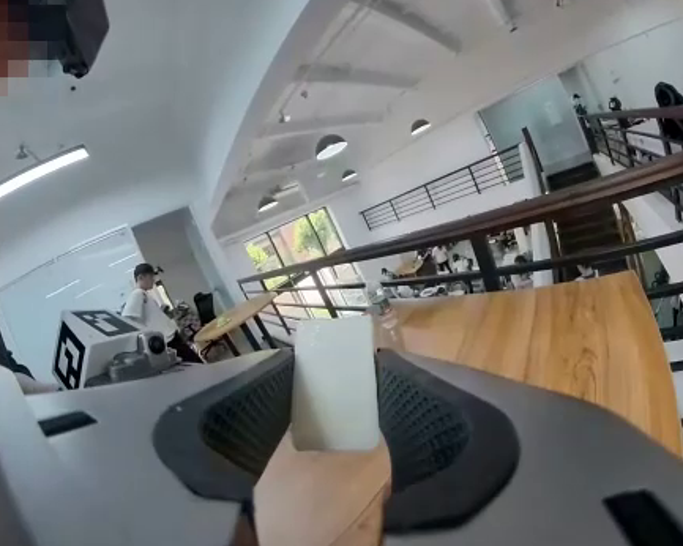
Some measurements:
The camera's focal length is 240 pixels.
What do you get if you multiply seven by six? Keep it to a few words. Forty-two.
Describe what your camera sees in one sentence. A gripper with two dark, textured fingers holds a pale rounded block above a wooden surface, in a bright white-walled space with railings, hanging lamps and a person in the background.
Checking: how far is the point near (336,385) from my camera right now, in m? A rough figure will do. approx. 0.1 metres
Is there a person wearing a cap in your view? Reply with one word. Yes
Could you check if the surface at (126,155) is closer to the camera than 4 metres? yes
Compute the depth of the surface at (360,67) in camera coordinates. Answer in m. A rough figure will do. approx. 3.3 metres
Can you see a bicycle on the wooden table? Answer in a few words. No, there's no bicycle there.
